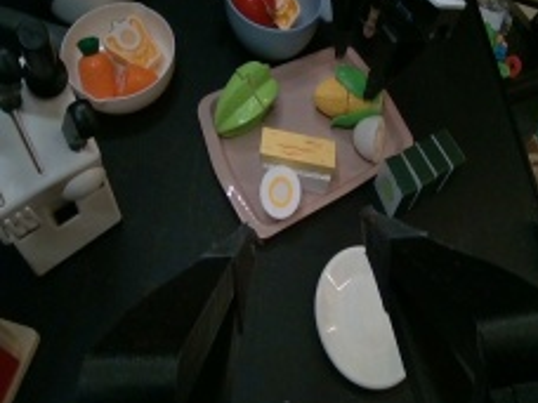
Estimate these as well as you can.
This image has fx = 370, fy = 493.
From the camera, how far is the green leaf?
[A] 39.9cm
[B] 55.9cm
Answer:
[A]
Can you estimate how wide the green leaf actually is?
[A] 4.9cm
[B] 7.5cm
Answer:
[A]
The tray located at (239, 163) and the corn located at (345, 102): distance?
[A] 3.0cm
[B] 8.0cm
[C] 13.1cm
[D] 4.9cm
Answer:
[C]
